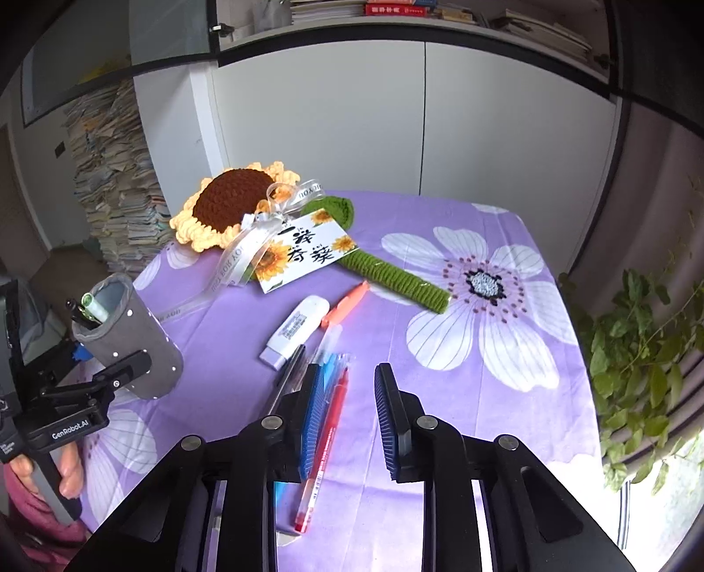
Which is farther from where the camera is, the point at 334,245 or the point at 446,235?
the point at 446,235

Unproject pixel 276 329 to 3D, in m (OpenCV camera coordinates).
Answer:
(-0.069, 0.027, 0.248)

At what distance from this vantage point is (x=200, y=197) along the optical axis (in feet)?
1.098

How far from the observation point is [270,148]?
1.975 ft

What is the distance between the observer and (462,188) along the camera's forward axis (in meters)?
0.594

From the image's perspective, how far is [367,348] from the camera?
23.1 centimetres

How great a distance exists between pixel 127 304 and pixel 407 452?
7.78 inches

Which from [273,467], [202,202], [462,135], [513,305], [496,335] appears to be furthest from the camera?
[462,135]

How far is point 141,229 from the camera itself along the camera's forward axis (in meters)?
0.910

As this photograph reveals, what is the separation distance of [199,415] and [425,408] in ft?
0.602

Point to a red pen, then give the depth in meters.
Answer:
(325, 436), 0.173 meters

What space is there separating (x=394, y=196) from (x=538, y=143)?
1.401ft

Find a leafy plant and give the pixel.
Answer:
[638,352]

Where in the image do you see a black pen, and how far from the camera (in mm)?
[285,374], 206 mm

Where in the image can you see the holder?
(138, 344)

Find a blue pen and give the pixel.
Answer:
(327, 365)

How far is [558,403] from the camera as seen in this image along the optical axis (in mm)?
173

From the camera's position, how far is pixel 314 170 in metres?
0.634

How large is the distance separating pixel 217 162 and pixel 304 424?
766mm

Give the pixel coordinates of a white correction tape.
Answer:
(294, 330)

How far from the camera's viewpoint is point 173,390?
0.658 feet

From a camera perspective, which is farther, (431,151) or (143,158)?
(143,158)

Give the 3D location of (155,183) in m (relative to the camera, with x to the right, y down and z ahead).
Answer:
(-0.700, -0.424, 0.727)
